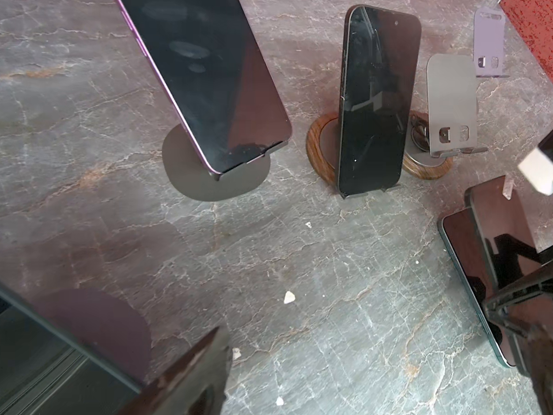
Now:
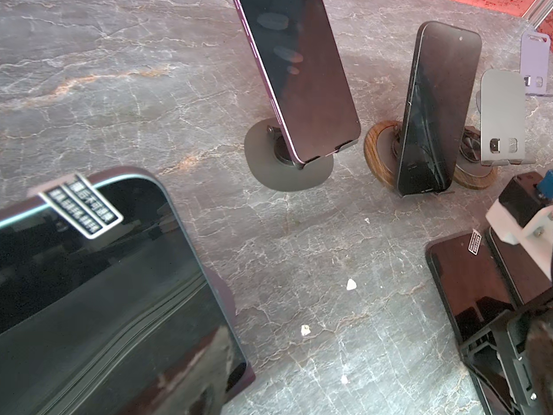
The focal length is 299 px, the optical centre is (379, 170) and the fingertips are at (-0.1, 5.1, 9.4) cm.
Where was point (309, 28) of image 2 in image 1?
[216, 17]
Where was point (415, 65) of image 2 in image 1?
[345, 55]
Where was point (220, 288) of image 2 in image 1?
[131, 322]
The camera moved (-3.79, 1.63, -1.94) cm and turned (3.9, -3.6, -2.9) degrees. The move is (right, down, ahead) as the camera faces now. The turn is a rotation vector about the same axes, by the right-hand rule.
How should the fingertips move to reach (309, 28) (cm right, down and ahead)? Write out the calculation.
In image 1: (216, 17)
Lens distortion: small
Without the rotation = (216, 17) rotated by (-3.9, 3.6, 2.9) degrees = (251, 39)
Shift in x = 251 - 309 = -58 px
Pixels from centre = 251 - 379 = -128 px
Depth = (focal length * move right - pixels from centre * move ahead) / shift = (299 * (-3.79) - (-128) * (-1.94)) / (-58) = (-1133.21 - 248.32) / (-58) = -1381.53 / (-58) = 23.8 cm
Right of the camera: about -5.5 cm
Down from the camera: about -10.5 cm
From the fingertips = (right, down, depth) - fingertips = (-5.5, -10.5, 23.8) - (-0.1, 5.1, 9.4) = (-5.4, -15.6, 14.4) cm
Would closing now pinch that exact spot? no
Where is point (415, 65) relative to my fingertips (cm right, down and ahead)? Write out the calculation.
In image 1: (345, 55)
Lens distortion: small
Without the rotation = (345, 55) rotated by (-3.9, 3.6, 2.9) degrees = (370, 77)
Shift in x = 370 - 415 = -45 px
Pixels from centre = 370 - 379 = -9 px
Depth = (focal length * move right - pixels from centre * move ahead) / shift = (299 * (-3.79) - (-9) * (-1.94)) / (-45) = (-1133.21 - 17.46) / (-45) = -1150.67 / (-45) = 25.6 cm
Right of the camera: about 3.1 cm
Down from the camera: about -8.4 cm
From the fingertips = (right, down, depth) - fingertips = (3.1, -8.4, 25.6) - (-0.1, 5.1, 9.4) = (3.2, -13.5, 16.2) cm
Would closing now pinch that exact spot? no
